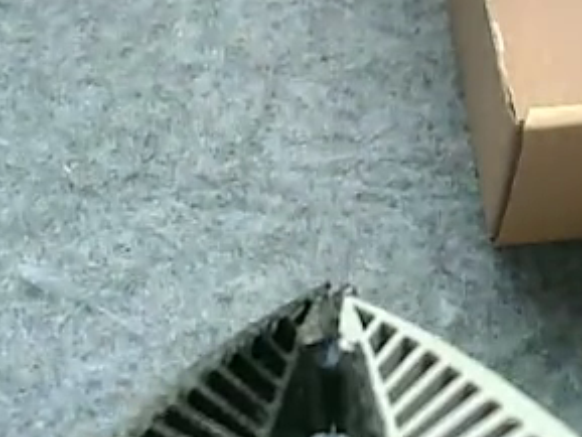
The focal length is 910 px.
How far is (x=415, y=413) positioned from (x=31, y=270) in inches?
5.02

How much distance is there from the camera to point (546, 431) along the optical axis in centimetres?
9.8

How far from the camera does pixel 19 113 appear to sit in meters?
0.23

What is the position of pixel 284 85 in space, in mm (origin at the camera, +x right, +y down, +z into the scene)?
(-2, -33, 225)

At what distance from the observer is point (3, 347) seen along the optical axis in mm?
203

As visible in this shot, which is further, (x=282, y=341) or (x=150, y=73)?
(x=150, y=73)

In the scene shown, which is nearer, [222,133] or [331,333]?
[331,333]

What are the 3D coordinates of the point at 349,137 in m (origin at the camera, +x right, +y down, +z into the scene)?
(0.014, -0.019, 0.216)

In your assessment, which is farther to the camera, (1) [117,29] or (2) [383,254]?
(1) [117,29]

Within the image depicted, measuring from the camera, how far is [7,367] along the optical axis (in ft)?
0.66

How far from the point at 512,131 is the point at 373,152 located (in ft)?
0.20

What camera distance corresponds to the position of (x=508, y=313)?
7.57 inches

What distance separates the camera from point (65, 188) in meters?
0.22

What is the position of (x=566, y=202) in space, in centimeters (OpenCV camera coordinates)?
(5.5, -0.3, 17.6)

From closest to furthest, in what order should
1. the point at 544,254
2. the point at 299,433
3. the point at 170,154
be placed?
the point at 299,433 → the point at 544,254 → the point at 170,154

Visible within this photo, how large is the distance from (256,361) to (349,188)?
9.9 centimetres

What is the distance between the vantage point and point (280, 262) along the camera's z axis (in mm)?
204

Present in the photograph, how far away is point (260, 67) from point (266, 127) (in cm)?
1.8

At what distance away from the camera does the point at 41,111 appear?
0.23 metres

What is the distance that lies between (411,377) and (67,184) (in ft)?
0.42

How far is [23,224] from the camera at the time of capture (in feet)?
0.71

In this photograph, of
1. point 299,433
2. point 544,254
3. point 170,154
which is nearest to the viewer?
point 299,433

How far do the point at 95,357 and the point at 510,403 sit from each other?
0.384ft
